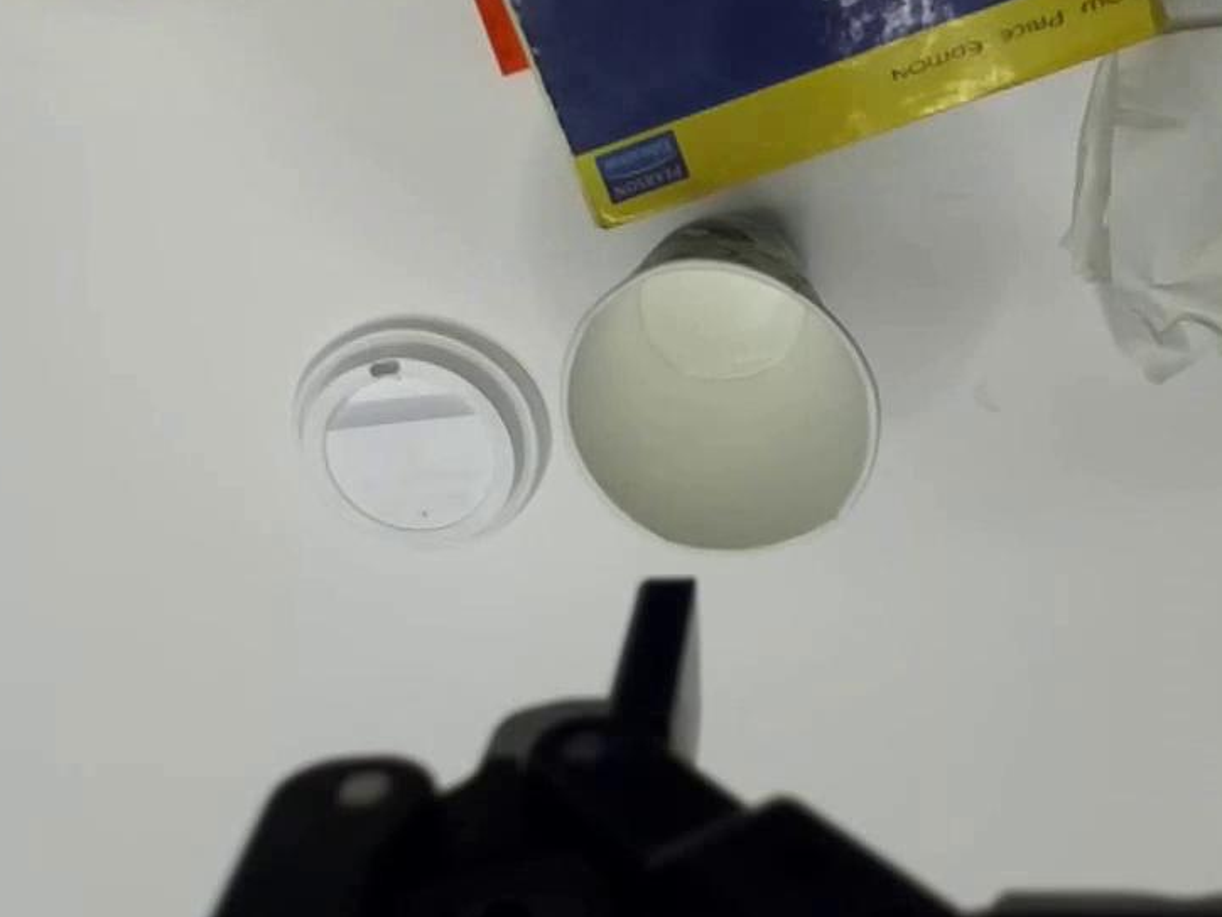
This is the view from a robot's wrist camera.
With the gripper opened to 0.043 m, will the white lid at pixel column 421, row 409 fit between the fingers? no
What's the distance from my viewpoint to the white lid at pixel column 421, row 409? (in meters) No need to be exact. Approximately 0.45 m.
